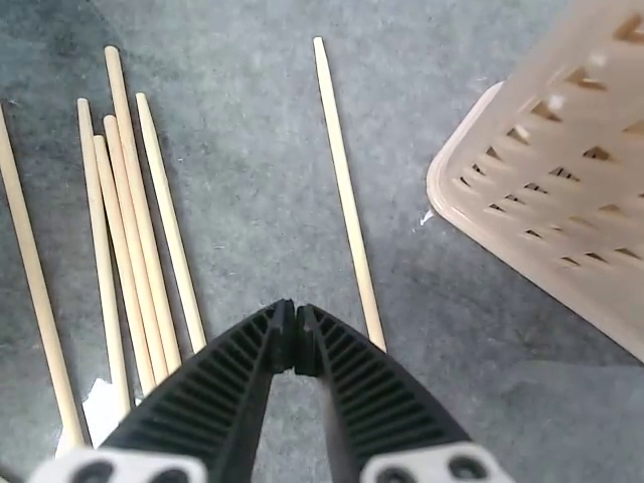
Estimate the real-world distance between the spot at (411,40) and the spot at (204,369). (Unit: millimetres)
178

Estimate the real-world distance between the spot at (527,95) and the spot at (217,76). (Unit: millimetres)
149

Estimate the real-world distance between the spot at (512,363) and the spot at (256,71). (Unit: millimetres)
172

